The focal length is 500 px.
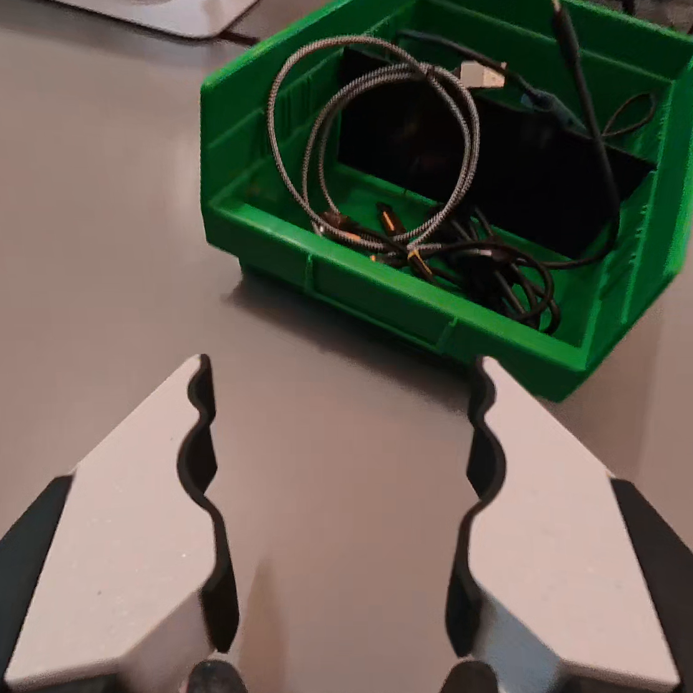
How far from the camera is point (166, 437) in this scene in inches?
3.76

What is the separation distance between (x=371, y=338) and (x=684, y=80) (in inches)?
11.06

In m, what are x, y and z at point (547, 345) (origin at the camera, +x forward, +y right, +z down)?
(0.230, 0.091, 0.003)

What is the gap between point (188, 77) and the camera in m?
0.45

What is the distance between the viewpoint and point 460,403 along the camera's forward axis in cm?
26.8

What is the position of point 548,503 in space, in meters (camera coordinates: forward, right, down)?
(0.082, 0.034, 0.027)

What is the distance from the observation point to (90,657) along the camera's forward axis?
0.186 ft

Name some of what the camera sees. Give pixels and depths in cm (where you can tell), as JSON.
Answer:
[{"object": "coiled braided cable", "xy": [365, 138]}, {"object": "green bin", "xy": [392, 300], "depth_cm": 24.8}, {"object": "black divider", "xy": [521, 184], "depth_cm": 33.8}]

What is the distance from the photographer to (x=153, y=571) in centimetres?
6.8

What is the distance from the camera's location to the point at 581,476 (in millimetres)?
87

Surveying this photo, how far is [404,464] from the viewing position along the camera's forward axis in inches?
9.40

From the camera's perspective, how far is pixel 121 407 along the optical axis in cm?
23.6
